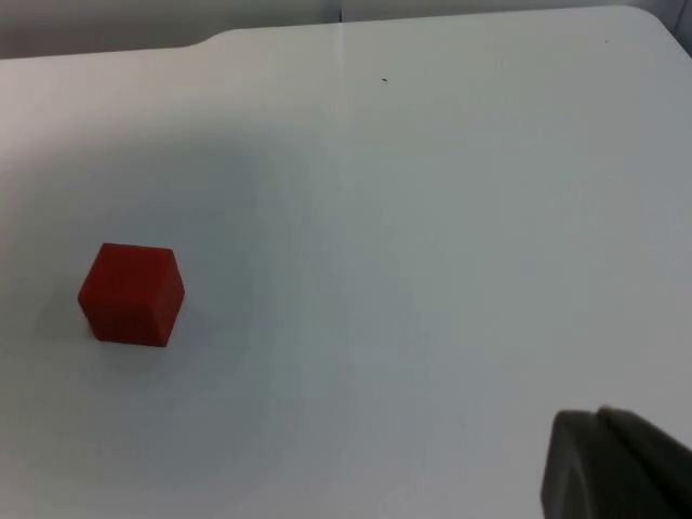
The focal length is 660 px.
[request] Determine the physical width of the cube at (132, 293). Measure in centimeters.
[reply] 7.3 cm
